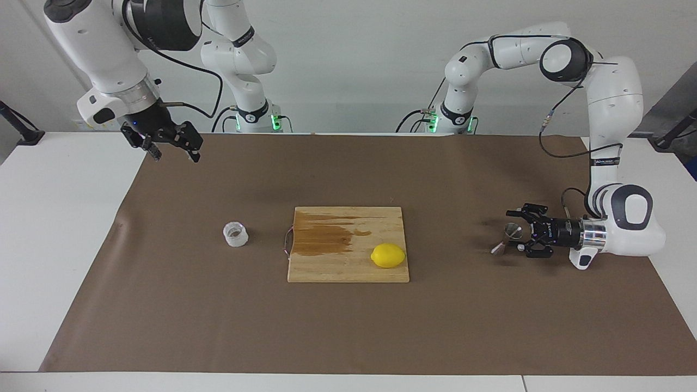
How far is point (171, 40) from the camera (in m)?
0.552
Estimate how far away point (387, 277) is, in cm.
90.2
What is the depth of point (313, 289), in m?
0.899
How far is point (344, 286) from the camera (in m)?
0.902
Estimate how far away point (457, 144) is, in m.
1.220
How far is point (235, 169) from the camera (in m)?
1.146
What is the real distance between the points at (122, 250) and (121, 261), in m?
0.033
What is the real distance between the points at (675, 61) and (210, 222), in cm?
235.8
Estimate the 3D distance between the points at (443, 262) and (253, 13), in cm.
134.0
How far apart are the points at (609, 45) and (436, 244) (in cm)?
152.1
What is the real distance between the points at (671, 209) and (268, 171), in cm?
132.0
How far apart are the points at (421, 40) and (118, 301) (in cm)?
158.3
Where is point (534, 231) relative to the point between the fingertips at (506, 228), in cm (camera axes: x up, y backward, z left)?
-0.4, 3.0, -5.9
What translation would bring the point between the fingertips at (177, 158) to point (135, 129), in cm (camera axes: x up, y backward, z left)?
3.9, 12.4, 1.6
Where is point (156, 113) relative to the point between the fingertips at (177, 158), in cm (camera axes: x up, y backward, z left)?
6.7, 13.5, -2.9
